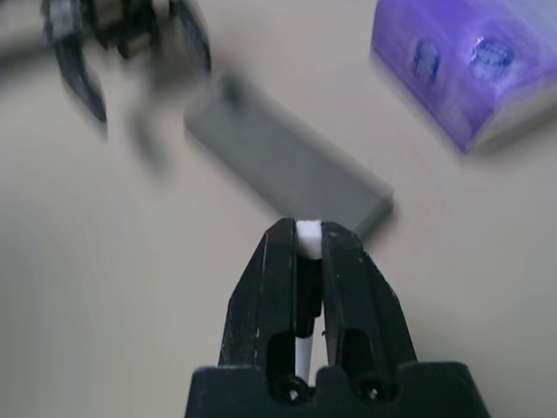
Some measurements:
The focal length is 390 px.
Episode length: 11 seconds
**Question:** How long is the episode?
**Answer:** 11 seconds

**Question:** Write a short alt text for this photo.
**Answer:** A black gripper holds a small white object above a pale surface with a grey block and other items on it.

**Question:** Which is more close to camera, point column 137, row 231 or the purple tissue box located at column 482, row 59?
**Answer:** purple tissue box located at column 482, row 59

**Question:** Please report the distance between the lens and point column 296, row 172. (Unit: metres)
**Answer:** 0.260

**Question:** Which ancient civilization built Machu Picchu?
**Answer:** The Inca civilization built Machu Picchu.

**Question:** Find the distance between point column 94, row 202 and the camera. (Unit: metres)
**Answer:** 0.291

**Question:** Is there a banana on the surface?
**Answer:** No, there is no banana in view.

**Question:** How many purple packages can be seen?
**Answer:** There is one purple package.

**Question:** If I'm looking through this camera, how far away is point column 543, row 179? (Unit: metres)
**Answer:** 0.270

